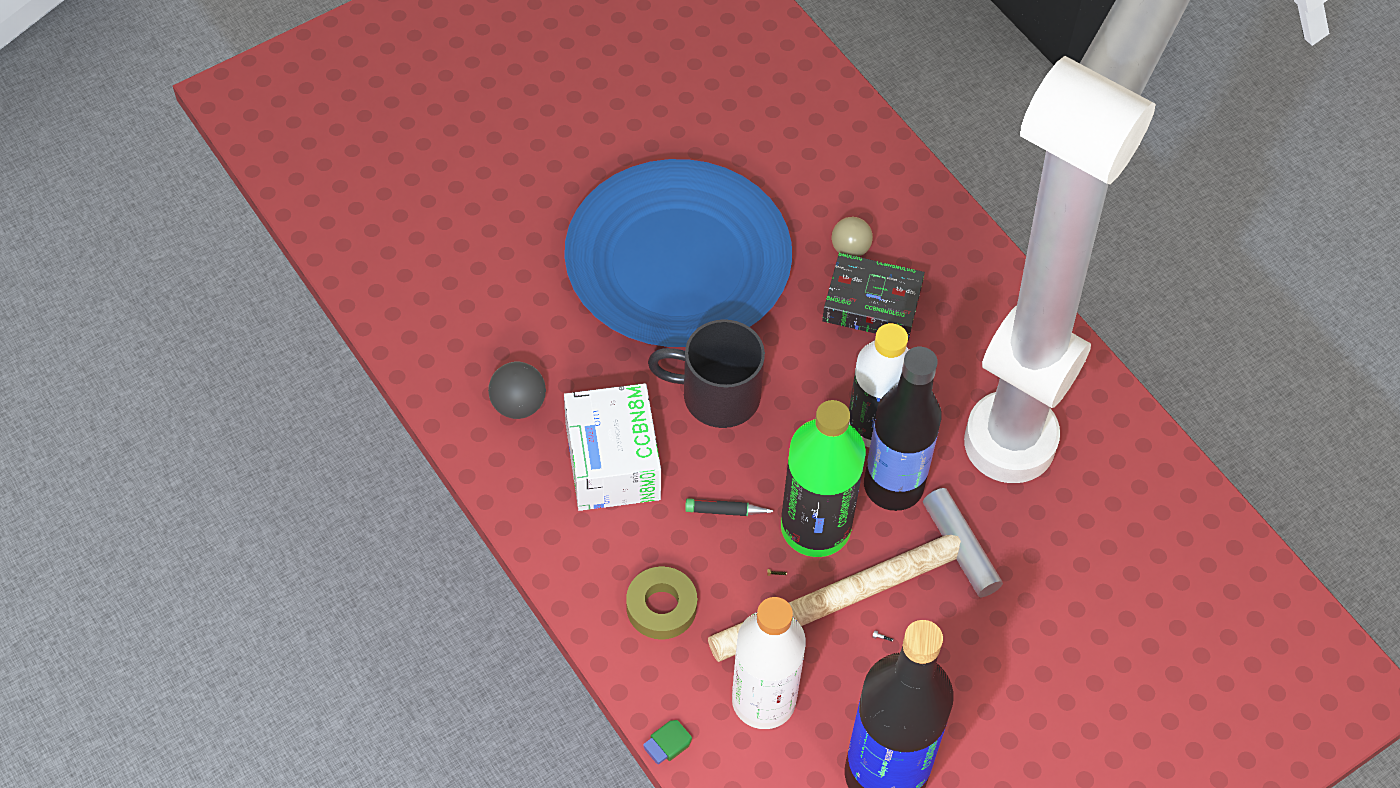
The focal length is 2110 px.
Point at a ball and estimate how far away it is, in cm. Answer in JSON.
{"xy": [517, 390], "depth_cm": 205.4}
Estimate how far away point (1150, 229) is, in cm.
303.5
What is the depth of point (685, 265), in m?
2.192
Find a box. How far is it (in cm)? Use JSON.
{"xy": [612, 447], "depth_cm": 201.2}
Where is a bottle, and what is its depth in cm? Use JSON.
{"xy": [901, 715], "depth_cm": 172.6}
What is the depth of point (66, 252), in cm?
297.1
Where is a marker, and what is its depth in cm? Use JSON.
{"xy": [723, 507], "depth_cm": 203.9}
